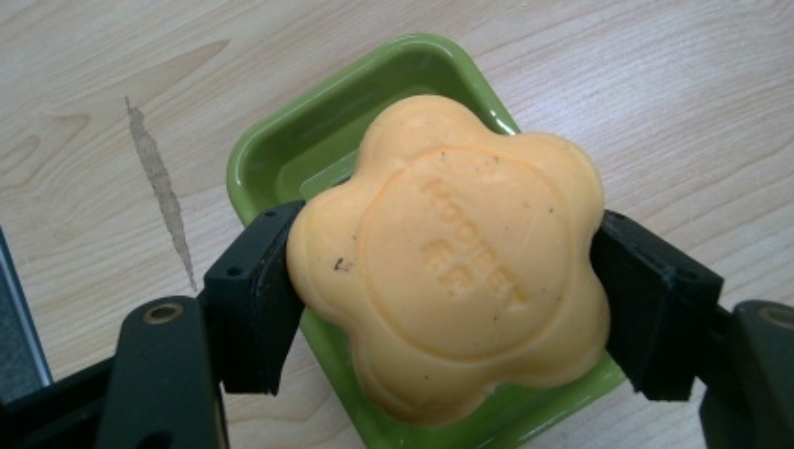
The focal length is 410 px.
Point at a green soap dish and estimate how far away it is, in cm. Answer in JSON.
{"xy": [293, 156], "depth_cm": 15.3}
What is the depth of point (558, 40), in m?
0.165
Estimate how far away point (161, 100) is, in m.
0.182
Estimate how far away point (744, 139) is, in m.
0.153
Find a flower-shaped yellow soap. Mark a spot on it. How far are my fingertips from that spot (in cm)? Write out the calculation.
Where the fingertips would meet: pixel (431, 251), depth ≈ 11.4 cm
Flower-shaped yellow soap: pixel (439, 247), depth ≈ 6.9 cm
Forward = object depth - fingertip depth = 6.9 - 11.4 = -4.5 cm
Right of the fingertips ≈ -0.2 cm
Down from the fingertips ≈ -0.4 cm
Straight-line distance = √(forward² + right² + down²) = √((-4.5)² + (-0.2)² + (-0.4)²) = 4.5 cm
